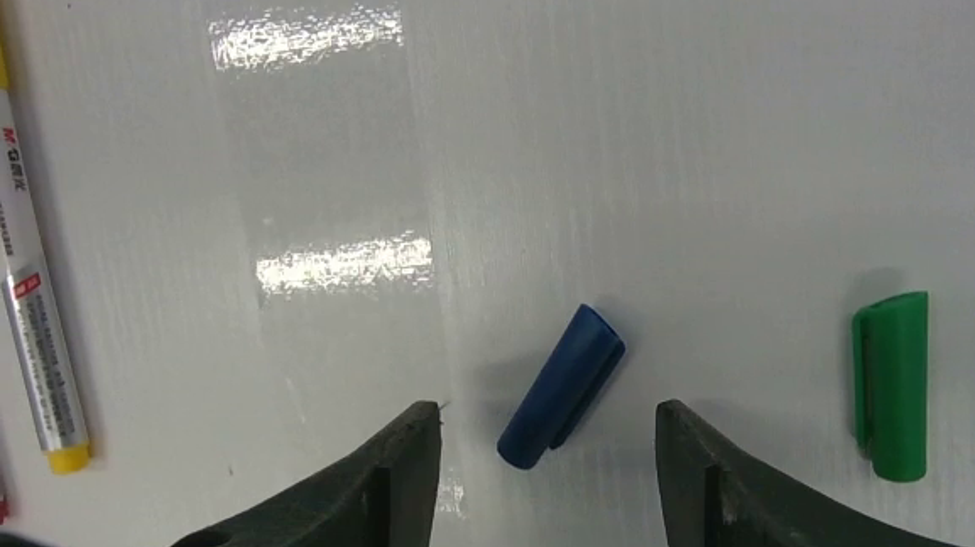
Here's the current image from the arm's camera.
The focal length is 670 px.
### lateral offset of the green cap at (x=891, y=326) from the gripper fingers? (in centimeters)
7.3 cm to the right

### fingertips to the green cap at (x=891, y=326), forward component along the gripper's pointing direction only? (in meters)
0.008 m

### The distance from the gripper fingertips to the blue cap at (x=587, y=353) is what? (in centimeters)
1.7 cm

